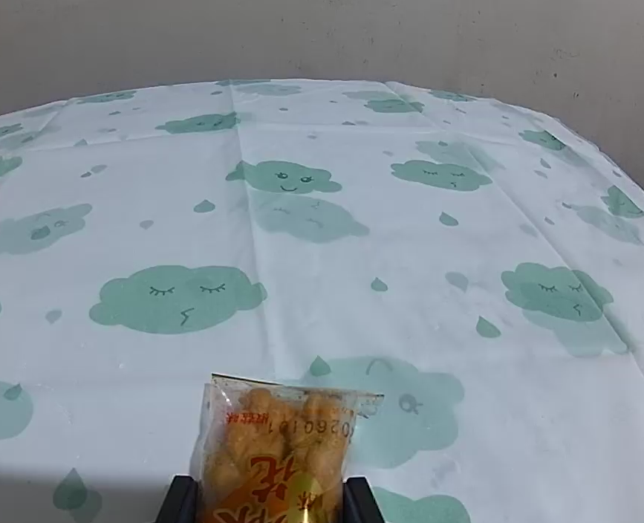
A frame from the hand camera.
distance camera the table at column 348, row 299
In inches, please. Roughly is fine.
The camera is 8 inches from the table at column 348, row 299.
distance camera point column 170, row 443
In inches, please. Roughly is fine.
The camera is 5 inches from point column 170, row 443.
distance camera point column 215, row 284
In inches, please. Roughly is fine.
The camera is 7 inches from point column 215, row 284.
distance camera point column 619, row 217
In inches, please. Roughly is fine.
The camera is 12 inches from point column 619, row 217.
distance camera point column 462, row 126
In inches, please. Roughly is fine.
The camera is 16 inches from point column 462, row 126.
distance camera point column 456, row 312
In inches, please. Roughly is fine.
The camera is 8 inches from point column 456, row 312.
